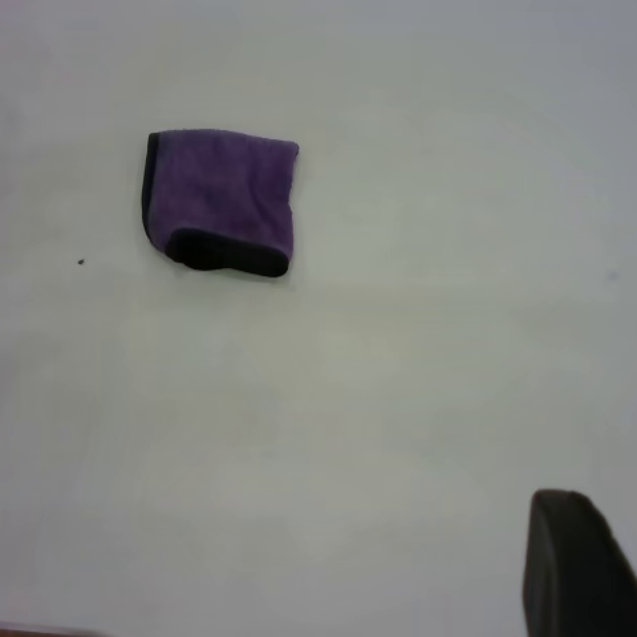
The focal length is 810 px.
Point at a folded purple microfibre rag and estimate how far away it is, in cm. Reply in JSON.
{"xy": [223, 199], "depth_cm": 58.7}
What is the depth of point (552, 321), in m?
0.54
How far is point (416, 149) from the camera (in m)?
0.62
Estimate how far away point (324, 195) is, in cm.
59.6
